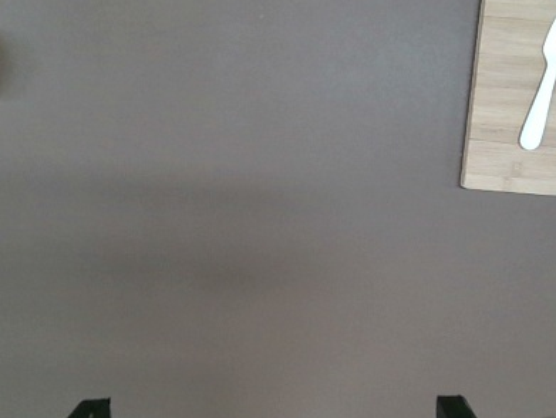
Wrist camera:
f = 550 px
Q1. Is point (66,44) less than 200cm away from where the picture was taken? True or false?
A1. true

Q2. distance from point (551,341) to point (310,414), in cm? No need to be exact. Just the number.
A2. 31

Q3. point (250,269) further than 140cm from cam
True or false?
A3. false

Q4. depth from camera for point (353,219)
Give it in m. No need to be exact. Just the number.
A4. 0.64

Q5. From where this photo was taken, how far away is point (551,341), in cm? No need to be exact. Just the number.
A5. 64

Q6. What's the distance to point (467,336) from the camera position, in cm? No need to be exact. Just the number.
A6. 65

